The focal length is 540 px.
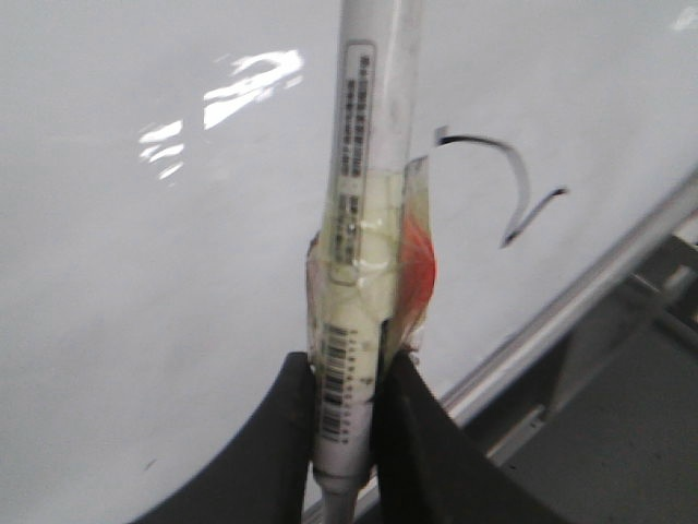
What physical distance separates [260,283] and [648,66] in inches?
9.36

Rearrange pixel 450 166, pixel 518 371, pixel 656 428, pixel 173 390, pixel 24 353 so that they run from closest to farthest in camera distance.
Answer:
pixel 24 353, pixel 173 390, pixel 450 166, pixel 518 371, pixel 656 428

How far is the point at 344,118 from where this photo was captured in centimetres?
9.6

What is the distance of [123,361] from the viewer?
0.680 ft

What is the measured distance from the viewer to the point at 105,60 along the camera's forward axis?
19.1 cm

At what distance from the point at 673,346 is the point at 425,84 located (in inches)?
43.96

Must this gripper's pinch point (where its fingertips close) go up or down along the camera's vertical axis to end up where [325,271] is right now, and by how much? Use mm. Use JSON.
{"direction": "up", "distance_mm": 27}

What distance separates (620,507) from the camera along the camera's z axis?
961 mm

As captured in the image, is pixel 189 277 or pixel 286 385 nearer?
pixel 286 385

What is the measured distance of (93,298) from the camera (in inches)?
7.86

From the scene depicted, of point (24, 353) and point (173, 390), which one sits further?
point (173, 390)

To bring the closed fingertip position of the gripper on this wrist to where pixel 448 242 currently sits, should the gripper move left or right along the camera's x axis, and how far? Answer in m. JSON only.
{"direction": "right", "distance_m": 0.048}

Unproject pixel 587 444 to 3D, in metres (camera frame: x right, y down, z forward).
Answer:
(0.452, 0.389, 1.032)

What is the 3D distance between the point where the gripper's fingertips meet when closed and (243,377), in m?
0.123

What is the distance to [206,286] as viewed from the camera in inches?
8.52

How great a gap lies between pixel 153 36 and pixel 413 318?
5.79 inches

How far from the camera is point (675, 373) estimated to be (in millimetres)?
1083

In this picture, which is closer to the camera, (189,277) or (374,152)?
(374,152)

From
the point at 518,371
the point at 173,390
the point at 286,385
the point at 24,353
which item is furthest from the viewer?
the point at 518,371

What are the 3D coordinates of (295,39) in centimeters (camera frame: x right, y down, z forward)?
(-2.2, -8.0, 21.7)

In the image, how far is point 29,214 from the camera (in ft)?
0.617

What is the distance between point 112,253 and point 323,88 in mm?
105

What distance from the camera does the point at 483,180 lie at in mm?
263

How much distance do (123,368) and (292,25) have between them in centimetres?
14.9

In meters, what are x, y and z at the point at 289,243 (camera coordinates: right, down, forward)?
(-0.026, 0.002, 0.228)

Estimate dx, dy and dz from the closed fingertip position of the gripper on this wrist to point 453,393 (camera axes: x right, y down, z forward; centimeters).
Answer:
(5.3, 4.5, 15.8)

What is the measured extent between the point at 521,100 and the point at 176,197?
0.169 metres
